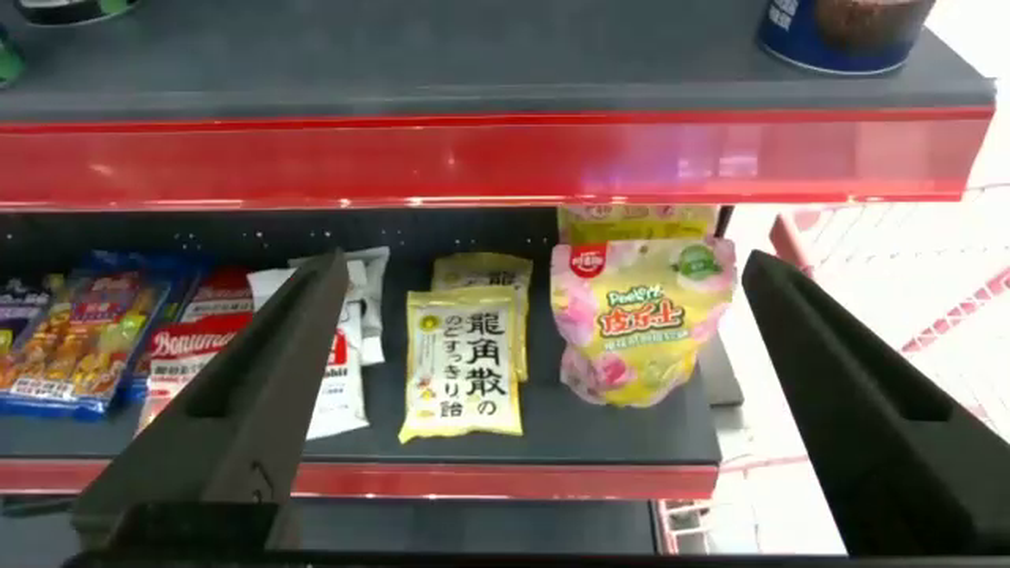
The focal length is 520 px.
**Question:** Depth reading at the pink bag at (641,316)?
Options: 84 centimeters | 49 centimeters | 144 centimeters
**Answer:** 49 centimeters

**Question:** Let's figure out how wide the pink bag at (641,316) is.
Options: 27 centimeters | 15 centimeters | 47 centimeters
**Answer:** 15 centimeters

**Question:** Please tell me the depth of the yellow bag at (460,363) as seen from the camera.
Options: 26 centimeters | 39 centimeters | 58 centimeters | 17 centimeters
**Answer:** 58 centimeters

